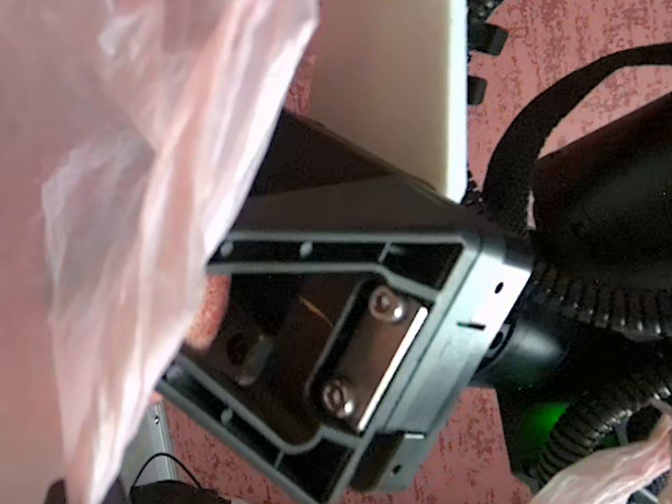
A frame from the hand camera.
The camera is separated from pixel (404, 445) by 16.4 cm.
Looking through the camera, pixel (390, 371) is about 14.8 cm away.
By my estimate, pixel (439, 344) is 15.6 cm from the camera.
The camera sees pixel (450, 139) at a depth of 17.8 cm.
The distance from pixel (372, 386) to pixel (404, 445) is 2.1 cm.
Along the camera's viewing axis, pixel (372, 386) is 14.8 cm out.
